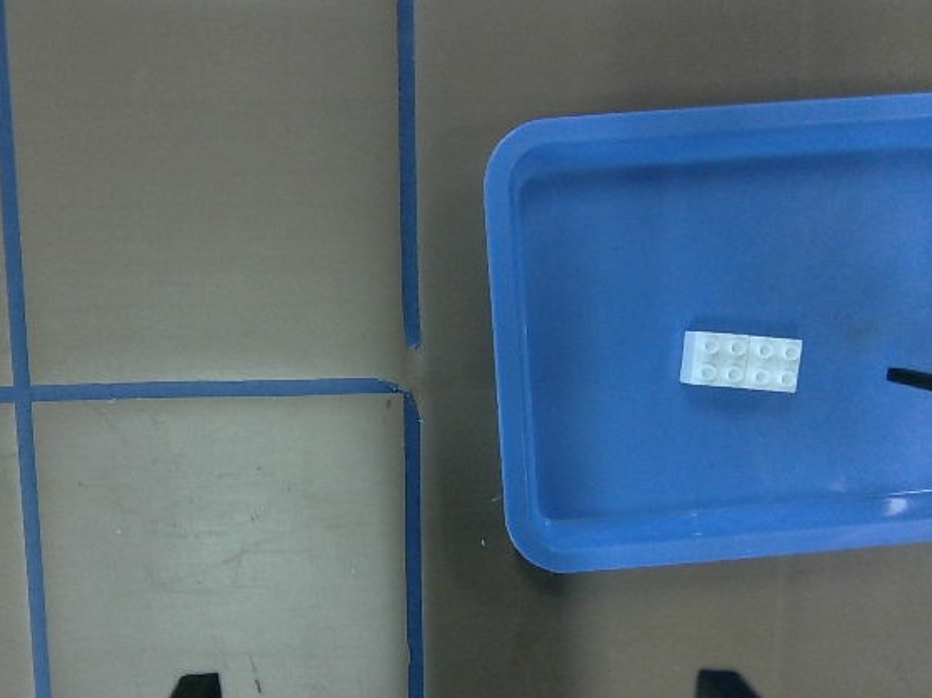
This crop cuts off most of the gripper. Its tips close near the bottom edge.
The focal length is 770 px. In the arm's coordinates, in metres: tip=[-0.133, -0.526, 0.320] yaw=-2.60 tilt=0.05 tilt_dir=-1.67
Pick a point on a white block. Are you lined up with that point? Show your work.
White block: at (719, 358)
Going straight down, the gripper lands at: (410, 457)
Gap right in the image: about 0.187 m
Gap up in the image: about 0.058 m
Image right, in the arm's axes = (cos(yaw), sin(yaw)) = (cos(-2.60), sin(-2.60)) = (-0.857, -0.516)
Image up, in the arm's axes = (-sin(yaw), cos(yaw)) = (0.516, -0.857)
Move = gap right * image right + gap up * image up = 0.187 * (-0.857, -0.516) + 0.058 * (0.516, -0.857) = (-0.130, -0.146) m
New position = tip + move = (-0.133, -0.526) + (-0.130, -0.146) = (-0.263, -0.672) m
Length of the move = sqrt((-0.130)^2 + (-0.146)^2) = 0.195 m
Lined up (within 0.02 m)? 0.195 >= 0.02, so no
